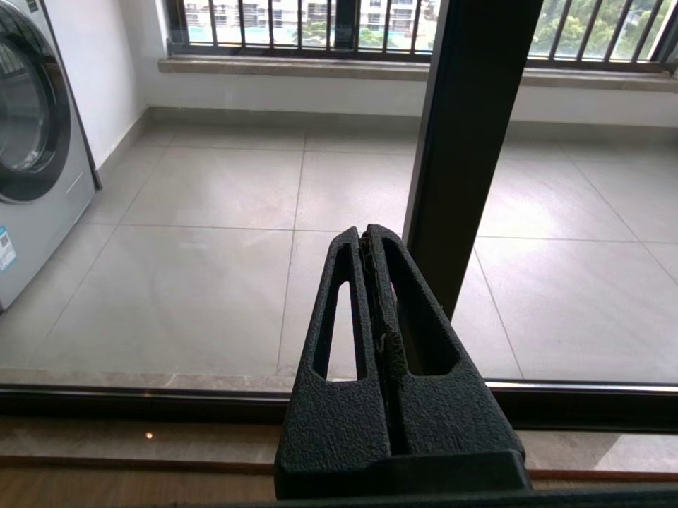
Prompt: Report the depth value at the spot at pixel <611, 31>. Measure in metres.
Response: 2.18m

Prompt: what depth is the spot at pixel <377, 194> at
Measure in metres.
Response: 1.86m

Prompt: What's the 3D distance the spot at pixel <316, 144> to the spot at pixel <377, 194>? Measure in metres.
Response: 0.44m

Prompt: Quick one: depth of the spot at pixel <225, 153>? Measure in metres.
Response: 2.01m

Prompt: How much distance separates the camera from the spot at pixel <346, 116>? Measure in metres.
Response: 2.30m

